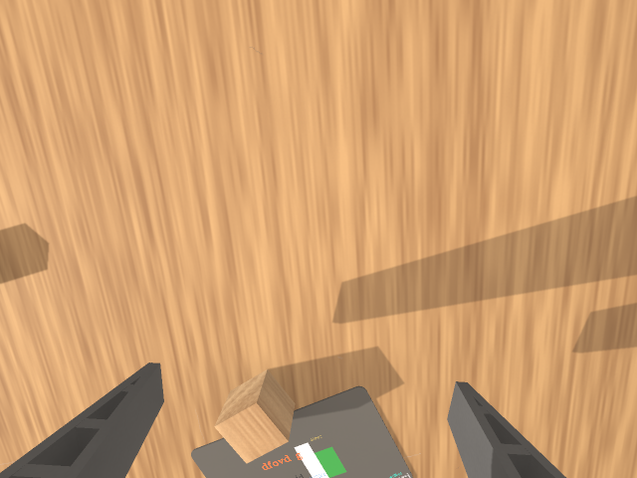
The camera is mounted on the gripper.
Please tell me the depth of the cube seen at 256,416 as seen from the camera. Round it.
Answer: Approximately 13 centimeters.
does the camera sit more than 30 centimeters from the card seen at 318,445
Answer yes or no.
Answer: No.
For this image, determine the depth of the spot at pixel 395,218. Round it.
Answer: Approximately 13 centimeters.
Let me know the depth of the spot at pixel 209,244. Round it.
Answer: Approximately 13 centimeters.
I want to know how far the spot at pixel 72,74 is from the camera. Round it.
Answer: Approximately 12 centimeters.
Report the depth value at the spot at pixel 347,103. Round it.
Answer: Approximately 12 centimeters.
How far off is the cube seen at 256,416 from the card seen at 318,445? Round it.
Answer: Approximately 4 centimeters.
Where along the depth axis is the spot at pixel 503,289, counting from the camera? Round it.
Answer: Approximately 13 centimeters.
